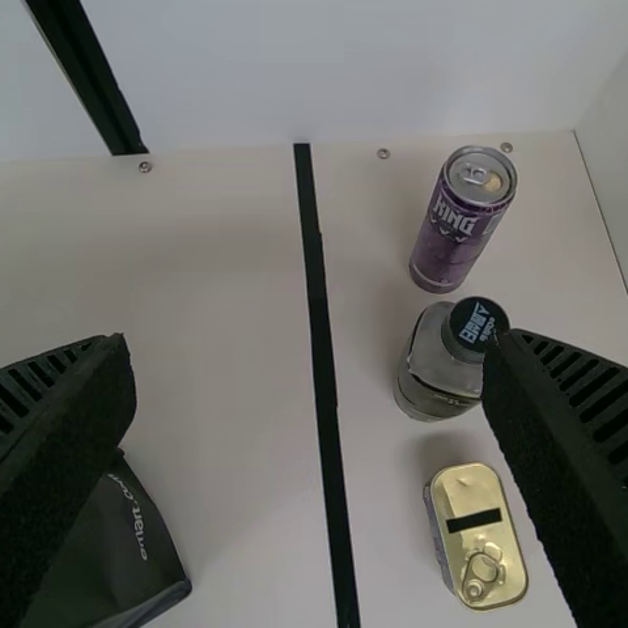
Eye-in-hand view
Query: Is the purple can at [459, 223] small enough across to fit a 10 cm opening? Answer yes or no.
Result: yes
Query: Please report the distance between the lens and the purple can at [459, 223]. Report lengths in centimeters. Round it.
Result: about 39 cm
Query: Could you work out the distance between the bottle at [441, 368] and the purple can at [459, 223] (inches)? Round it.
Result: about 5 in
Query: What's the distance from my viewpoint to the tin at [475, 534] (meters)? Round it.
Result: about 0.38 m
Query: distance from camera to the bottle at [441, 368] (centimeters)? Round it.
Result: about 34 cm
